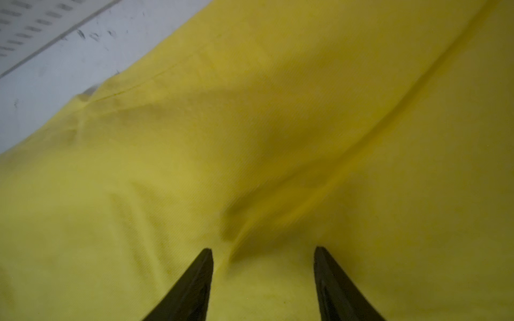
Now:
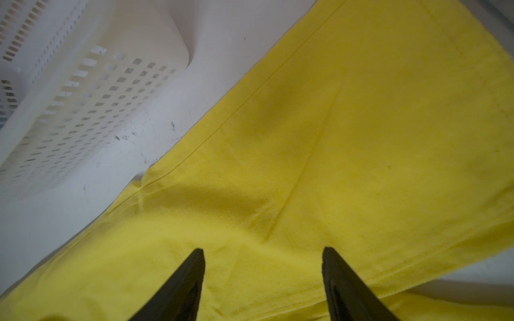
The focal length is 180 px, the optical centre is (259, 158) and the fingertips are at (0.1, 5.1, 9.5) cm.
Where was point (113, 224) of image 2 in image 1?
[30, 156]
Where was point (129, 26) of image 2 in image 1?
out of view
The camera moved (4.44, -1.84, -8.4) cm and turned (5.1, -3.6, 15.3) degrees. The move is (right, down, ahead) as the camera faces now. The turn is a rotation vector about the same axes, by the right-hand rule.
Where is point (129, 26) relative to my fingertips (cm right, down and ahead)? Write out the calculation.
Same point in image 1: out of view, so can't triangulate
Depth by eye ~ 11.0 cm
Right of the camera ~ -8.0 cm
Down from the camera ~ -7.5 cm
Offset = (right, down, depth) - fingertips = (-8.0, -7.5, 11.0) - (0.1, 5.1, 9.5) = (-8.1, -12.6, 1.5) cm
Would closing now pinch that exact spot? no
